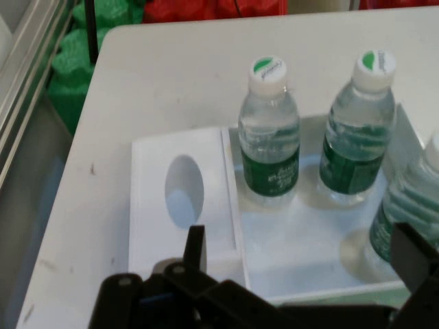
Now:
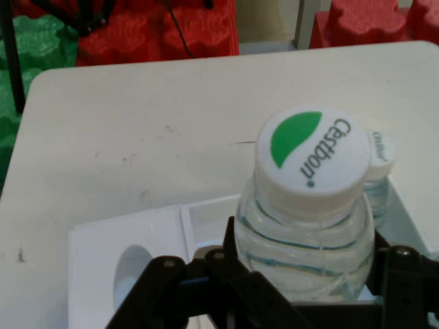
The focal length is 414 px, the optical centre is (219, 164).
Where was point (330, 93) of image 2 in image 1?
[368, 49]
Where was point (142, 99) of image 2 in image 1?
[196, 52]
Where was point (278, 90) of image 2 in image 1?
[319, 46]
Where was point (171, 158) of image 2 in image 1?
[218, 100]
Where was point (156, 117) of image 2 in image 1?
[207, 67]
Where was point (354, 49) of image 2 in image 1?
[396, 11]
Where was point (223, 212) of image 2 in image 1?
hidden
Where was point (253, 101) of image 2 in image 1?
[295, 55]
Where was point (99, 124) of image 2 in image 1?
[159, 71]
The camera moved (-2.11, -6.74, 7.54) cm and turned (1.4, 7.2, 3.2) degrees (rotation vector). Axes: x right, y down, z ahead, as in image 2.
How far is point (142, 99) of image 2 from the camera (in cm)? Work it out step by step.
Same point in image 1: (196, 52)
Lens distortion: small
Corrected for the turn = (196, 52) rotated by (-1.4, -7.2, -3.2) degrees = (137, 64)
Disparity in y = 64 - 99 = -35 px
Pixels from centre = 64 - 164 = -100 px
Depth = (focal length · move down - pixels from centre · move ahead) / disparity = (414 · (-6.74) - (-100) · 7.54) / (-35) = (-2790.36 - (-754)) / (-35) = -2036.36 / (-35) = 58.2 cm
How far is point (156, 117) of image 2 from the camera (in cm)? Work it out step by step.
Same point in image 1: (207, 67)
Lens distortion: small
Corrected for the turn = (207, 67) rotated by (-1.4, -7.2, -3.2) degrees = (150, 79)
Disparity in y = 79 - 117 = -38 px
Pixels from centre = 79 - 164 = -85 px
Depth = (focal length · move down - pixels from centre · move ahead) / disparity = (414 · (-6.74) - (-85) · 7.54) / (-38) = (-2790.36 - (-640.9)) / (-38) = -2149.46 / (-38) = 56.6 cm
